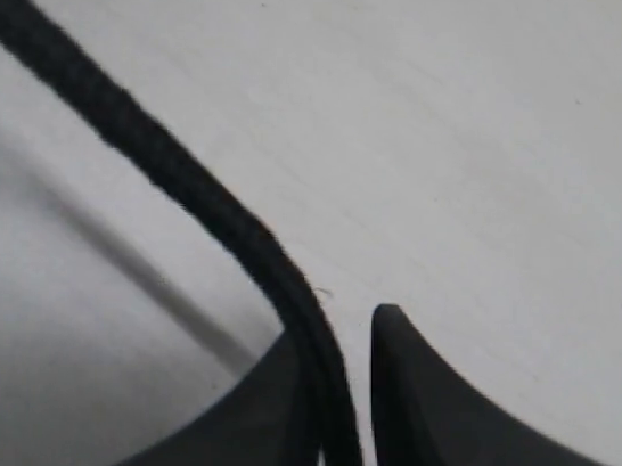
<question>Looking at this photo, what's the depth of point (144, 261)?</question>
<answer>14.2cm</answer>
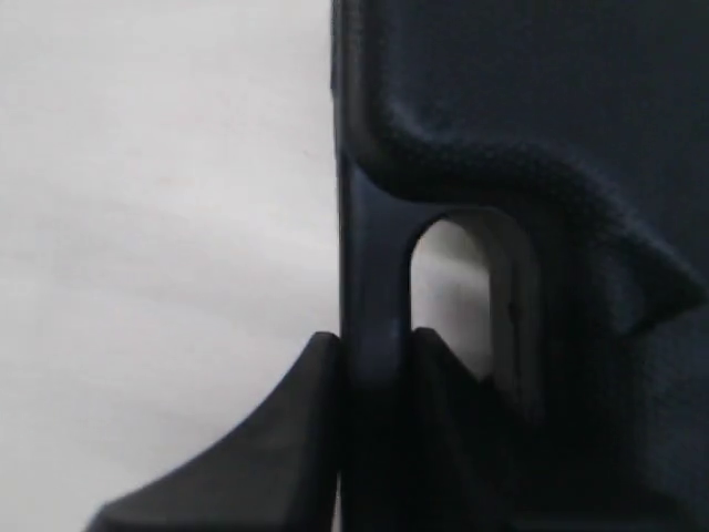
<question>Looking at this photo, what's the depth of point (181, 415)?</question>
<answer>21.6cm</answer>
